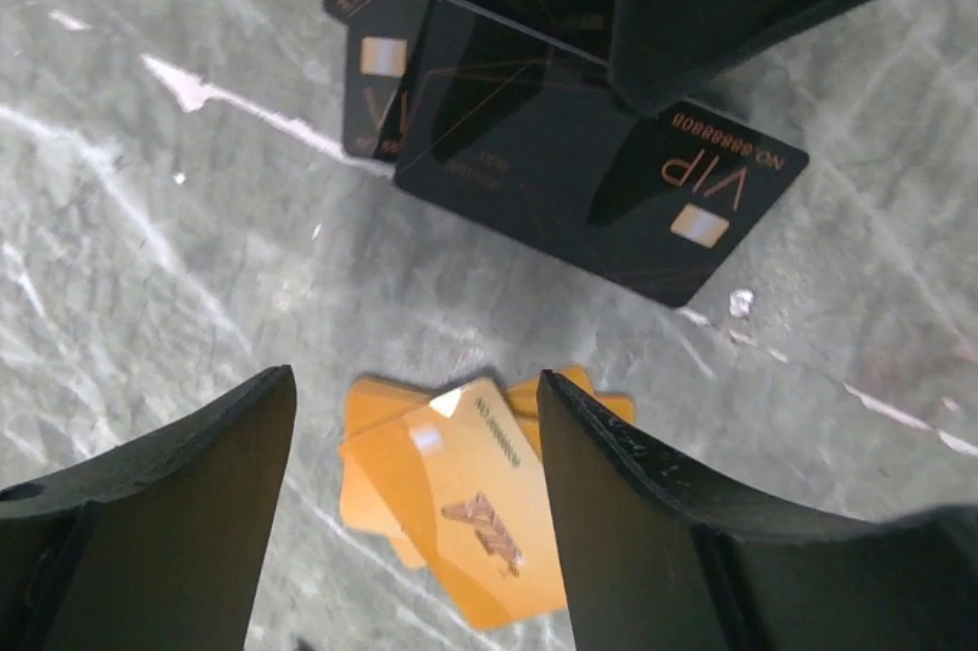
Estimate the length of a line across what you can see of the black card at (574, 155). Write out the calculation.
Actual size: about 8.8 cm
Edges: (412, 85), (747, 231)
Apparent size = sqrt((747 - 412)^2 + (231 - 85)^2) = 365 px
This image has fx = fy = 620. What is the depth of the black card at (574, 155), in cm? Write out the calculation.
Depth = focal length * actual size / apparent size = 620 * 8.8 / 365 = 14.9 cm
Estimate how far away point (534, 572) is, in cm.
20.2
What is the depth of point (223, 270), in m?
0.19
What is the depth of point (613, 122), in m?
0.14
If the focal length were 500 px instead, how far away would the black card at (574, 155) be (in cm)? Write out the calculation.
Depth = focal length * actual size / apparent size = 500 * 8.8 / 365 = 12.1 cm
